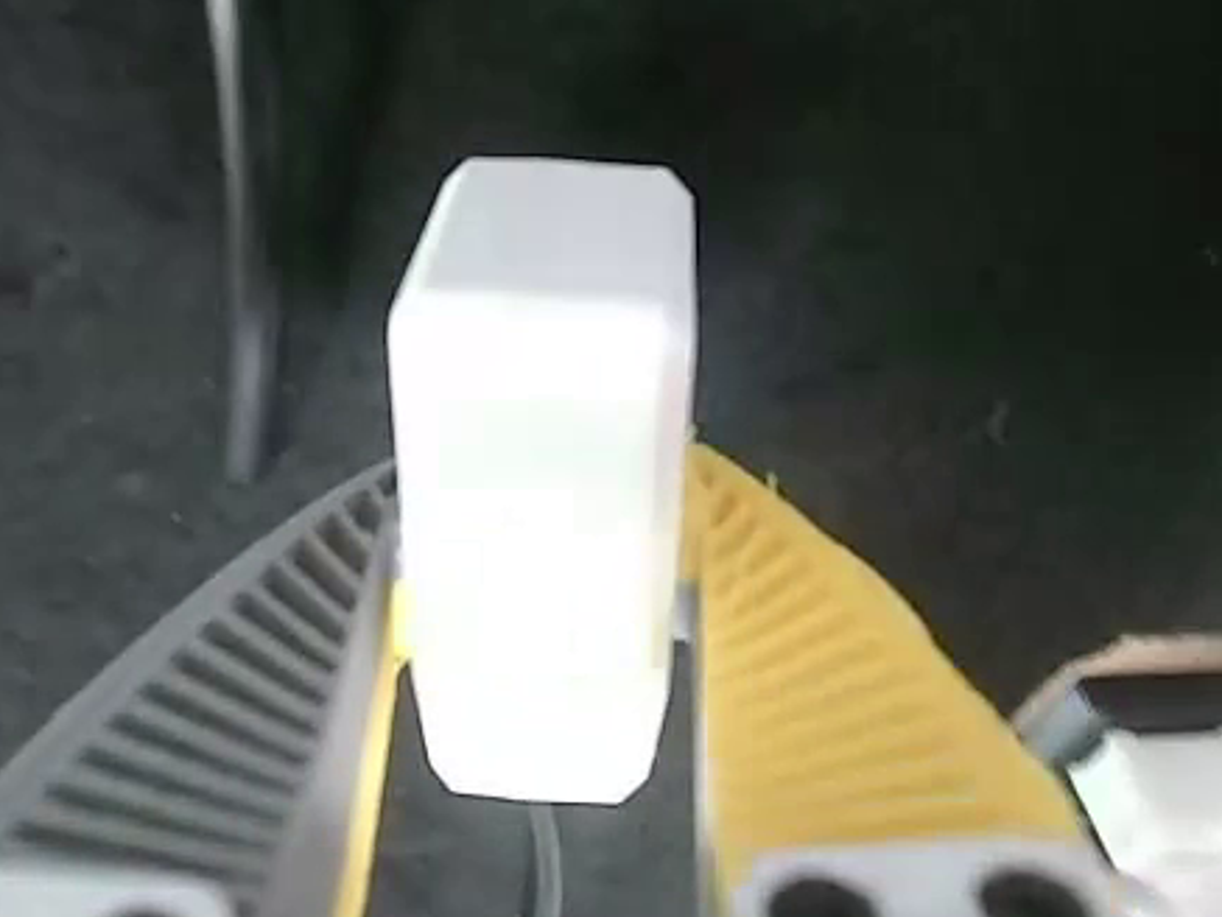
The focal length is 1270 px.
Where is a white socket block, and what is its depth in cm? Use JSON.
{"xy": [546, 311], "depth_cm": 9.0}
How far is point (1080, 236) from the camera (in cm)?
13.7
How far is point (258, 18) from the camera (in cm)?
11.5
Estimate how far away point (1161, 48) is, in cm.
12.6
